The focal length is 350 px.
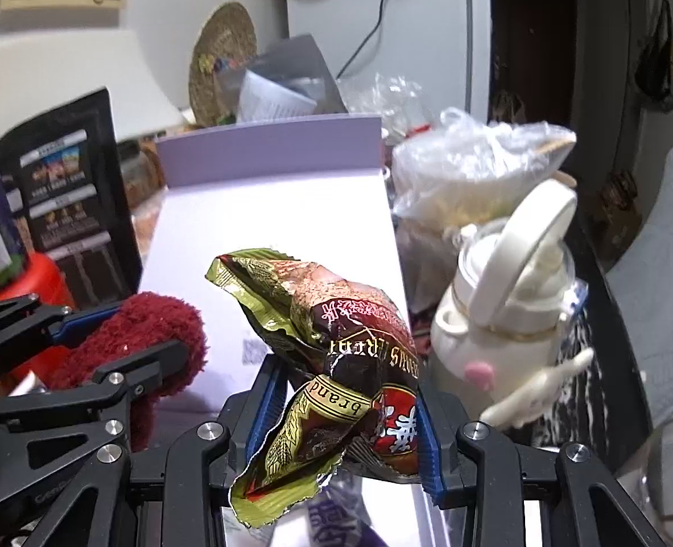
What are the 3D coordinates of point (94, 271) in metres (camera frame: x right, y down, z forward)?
(-0.246, -0.001, 0.296)

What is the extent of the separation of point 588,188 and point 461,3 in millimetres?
2804

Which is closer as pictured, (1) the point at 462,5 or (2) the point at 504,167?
(2) the point at 504,167

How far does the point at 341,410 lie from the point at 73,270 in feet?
1.13

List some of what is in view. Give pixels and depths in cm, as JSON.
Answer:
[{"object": "purple-and-silver sachet", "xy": [350, 535], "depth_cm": 15.9}, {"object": "snack bag", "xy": [327, 326], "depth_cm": 8.4}, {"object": "white lidded jug", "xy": [510, 309], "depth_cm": 17.7}]

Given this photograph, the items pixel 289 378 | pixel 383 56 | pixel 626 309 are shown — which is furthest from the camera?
pixel 383 56

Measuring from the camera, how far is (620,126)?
1.89 meters

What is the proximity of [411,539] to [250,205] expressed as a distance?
29.6cm

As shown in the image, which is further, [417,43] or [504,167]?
[417,43]

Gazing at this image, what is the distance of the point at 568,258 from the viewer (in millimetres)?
182

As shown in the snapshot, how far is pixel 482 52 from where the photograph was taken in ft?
2.12

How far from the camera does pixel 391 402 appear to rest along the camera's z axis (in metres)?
0.08

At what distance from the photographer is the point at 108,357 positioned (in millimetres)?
144

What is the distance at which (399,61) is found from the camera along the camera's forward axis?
0.72 metres

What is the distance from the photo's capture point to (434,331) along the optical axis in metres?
0.24

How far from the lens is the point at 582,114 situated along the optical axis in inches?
98.23

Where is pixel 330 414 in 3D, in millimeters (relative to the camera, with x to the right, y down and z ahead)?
(-1, 31, 72)

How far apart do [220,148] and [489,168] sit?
0.811ft
